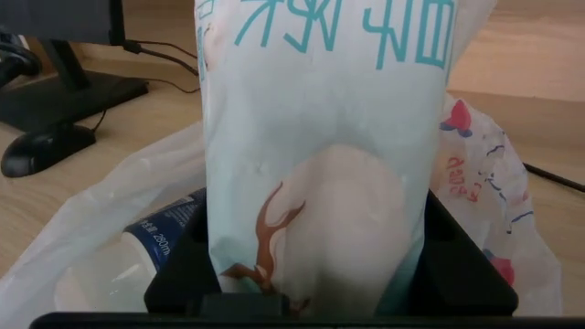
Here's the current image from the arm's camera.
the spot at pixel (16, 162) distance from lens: 33.0 centimeters
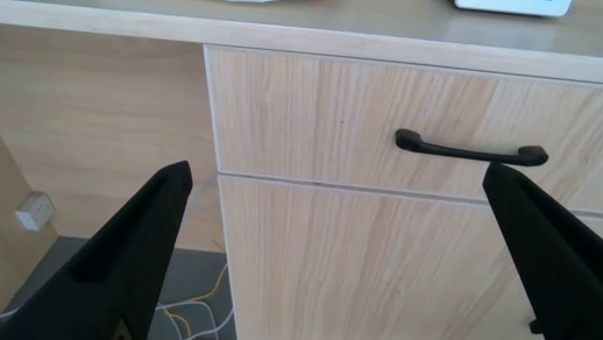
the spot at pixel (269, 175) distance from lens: 35.8 centimeters
